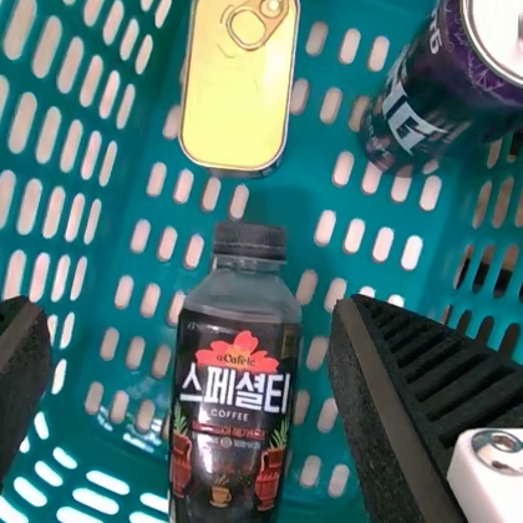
Query: Which is the shorter object by length in real life, the cap @ (239, 239) or the label @ (233, 366)? Format: JSON
Result: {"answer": "cap"}
Query: Toward the can @ (244, 18) in the image: is the cap @ (239, 239) moved up or down? Format: JSON
Result: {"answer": "up"}
Query: What should the robot do to move the can @ (244, 18) to where the label @ (233, 366) is? Give the distances along the camera's left/right, up/down and forward/back. (Unit: millimeters) Count left and up and forward as positive. Format: JSON
Result: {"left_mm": 6, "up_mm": -177, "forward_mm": -17}
